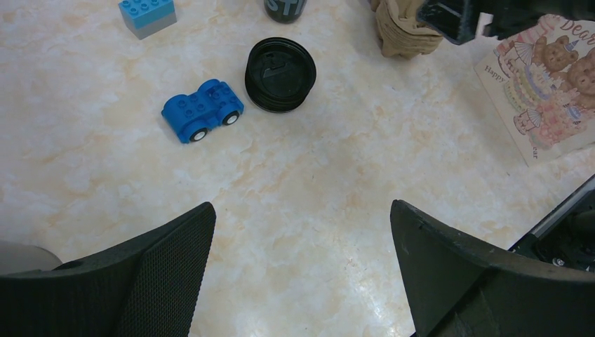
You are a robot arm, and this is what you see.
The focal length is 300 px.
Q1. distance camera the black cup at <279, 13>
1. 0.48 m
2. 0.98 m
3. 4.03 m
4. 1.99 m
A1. 1

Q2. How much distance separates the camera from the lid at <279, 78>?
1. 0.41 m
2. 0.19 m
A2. 1

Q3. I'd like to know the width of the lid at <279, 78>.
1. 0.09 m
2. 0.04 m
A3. 1

